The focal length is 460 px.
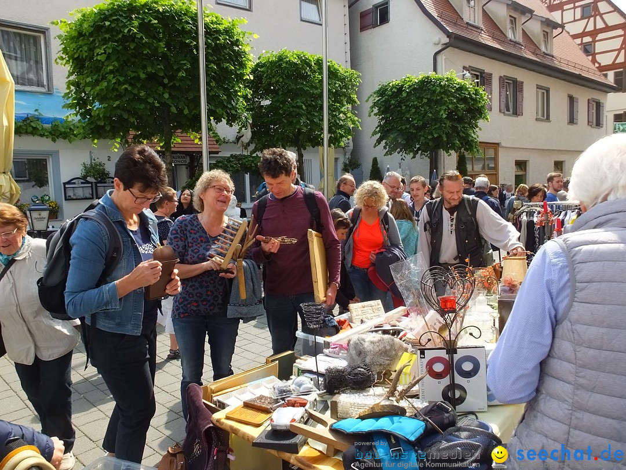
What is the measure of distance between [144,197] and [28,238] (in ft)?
4.16

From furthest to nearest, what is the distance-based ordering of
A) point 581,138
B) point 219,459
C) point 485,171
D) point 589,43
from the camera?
1. point 589,43
2. point 581,138
3. point 485,171
4. point 219,459

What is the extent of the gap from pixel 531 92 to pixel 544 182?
4.36 m

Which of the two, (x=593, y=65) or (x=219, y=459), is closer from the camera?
(x=219, y=459)

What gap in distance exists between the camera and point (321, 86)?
39.9 feet

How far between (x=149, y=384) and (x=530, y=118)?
21.3m

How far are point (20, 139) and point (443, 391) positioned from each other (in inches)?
450

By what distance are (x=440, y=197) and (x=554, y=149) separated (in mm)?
20808

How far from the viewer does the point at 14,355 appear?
9.36 ft

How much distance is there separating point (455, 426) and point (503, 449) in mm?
180

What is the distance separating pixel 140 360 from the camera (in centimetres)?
246

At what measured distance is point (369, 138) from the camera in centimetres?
1820

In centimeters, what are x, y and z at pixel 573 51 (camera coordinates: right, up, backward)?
(1405, 989, -2470)

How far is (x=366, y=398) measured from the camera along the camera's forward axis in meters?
2.10

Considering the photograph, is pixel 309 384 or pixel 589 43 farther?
pixel 589 43

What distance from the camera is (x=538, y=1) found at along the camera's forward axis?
2431cm

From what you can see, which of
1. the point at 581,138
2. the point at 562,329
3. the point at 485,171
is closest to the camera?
the point at 562,329

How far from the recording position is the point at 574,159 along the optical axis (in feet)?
77.2

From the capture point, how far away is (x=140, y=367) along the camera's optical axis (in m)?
2.46

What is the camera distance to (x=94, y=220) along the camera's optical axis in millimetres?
2291

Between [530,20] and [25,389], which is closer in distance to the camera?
[25,389]

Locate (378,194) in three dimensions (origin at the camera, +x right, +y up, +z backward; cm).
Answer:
(65, 41, -458)

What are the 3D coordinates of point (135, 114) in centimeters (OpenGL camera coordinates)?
(-322, 219, -834)
